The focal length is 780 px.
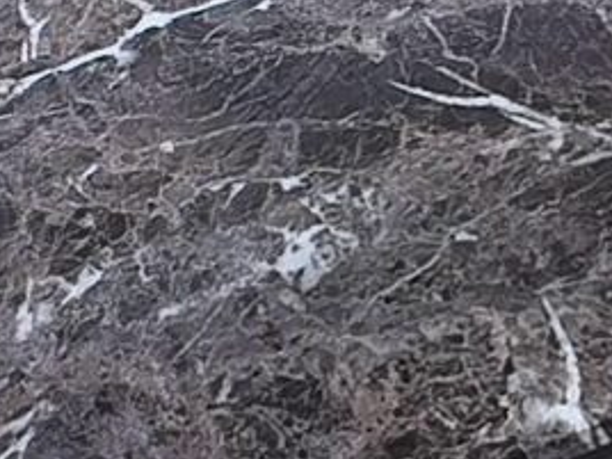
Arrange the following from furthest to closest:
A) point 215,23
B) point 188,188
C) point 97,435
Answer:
point 215,23, point 188,188, point 97,435

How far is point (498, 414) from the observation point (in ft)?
0.87

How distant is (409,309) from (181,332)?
8.8cm

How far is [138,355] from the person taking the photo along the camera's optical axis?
295 mm

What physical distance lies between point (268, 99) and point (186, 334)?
0.384 feet

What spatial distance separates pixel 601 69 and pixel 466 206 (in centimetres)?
10.2

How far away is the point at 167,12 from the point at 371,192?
157 millimetres

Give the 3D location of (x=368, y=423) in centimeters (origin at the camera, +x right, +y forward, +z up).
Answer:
(2.1, 26.9, -6.8)

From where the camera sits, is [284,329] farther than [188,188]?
No

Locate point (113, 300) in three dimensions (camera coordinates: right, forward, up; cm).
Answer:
(-7.8, 30.8, -2.8)

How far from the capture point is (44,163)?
351mm

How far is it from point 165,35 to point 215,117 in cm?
6.4

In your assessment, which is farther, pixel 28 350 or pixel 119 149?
pixel 119 149

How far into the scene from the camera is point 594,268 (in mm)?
289

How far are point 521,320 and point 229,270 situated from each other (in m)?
0.12

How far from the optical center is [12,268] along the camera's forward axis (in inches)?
12.71

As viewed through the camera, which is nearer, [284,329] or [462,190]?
[284,329]

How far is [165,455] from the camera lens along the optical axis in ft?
0.89

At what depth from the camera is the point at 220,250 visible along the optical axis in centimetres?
31.4

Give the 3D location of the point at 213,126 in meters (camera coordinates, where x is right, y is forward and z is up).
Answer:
(-0.042, 0.349, 0.046)

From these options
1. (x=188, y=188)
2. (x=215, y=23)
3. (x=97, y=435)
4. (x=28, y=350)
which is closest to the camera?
(x=97, y=435)

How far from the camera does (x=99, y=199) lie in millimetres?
335

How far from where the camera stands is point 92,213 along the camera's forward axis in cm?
33.2
